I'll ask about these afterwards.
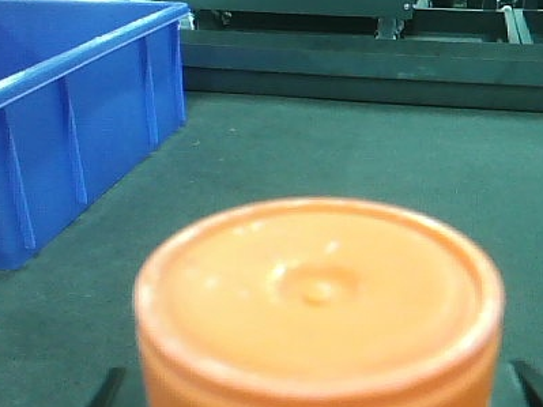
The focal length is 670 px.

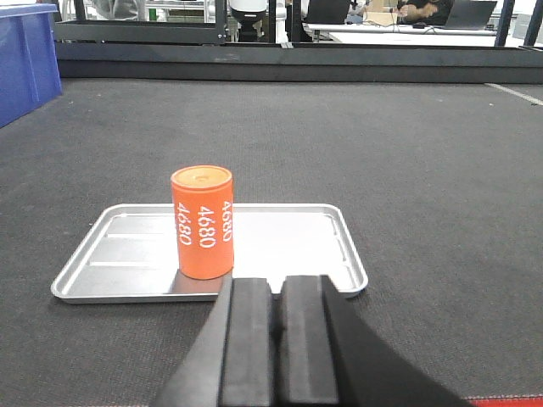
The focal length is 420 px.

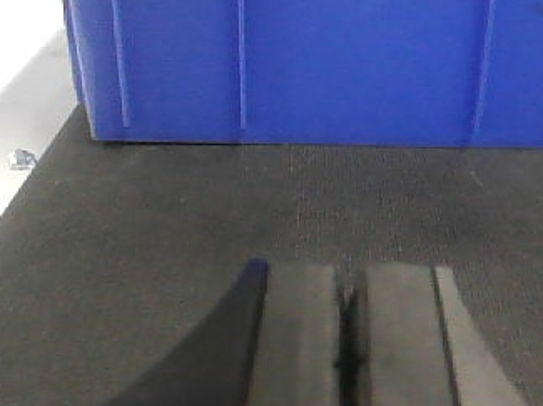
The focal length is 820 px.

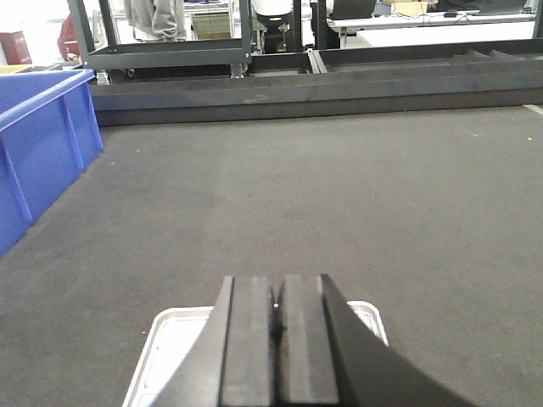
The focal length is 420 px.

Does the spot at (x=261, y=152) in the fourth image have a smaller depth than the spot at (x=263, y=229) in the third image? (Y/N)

N.

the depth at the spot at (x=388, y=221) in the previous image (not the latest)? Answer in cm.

41.0 centimetres.

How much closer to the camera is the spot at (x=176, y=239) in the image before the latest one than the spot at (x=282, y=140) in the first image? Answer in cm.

52.9 centimetres.

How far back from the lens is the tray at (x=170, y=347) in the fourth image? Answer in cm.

41.0 centimetres.

